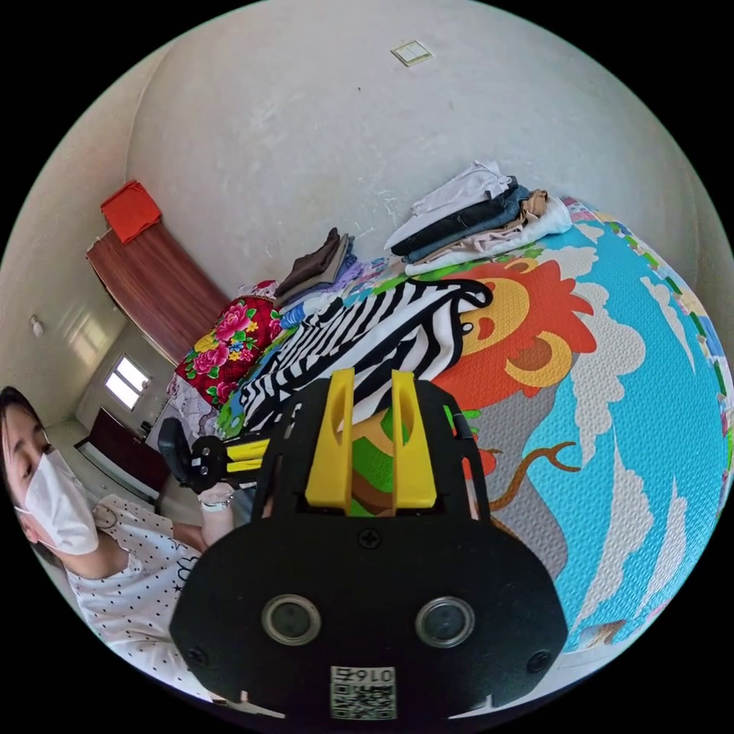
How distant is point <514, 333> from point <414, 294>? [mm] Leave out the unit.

371

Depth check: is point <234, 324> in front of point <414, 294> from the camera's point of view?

No.

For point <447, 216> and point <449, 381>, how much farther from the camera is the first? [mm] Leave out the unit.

164

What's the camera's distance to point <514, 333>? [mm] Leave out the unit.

309

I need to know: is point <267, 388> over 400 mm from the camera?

Yes.

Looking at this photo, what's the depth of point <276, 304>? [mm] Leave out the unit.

1236

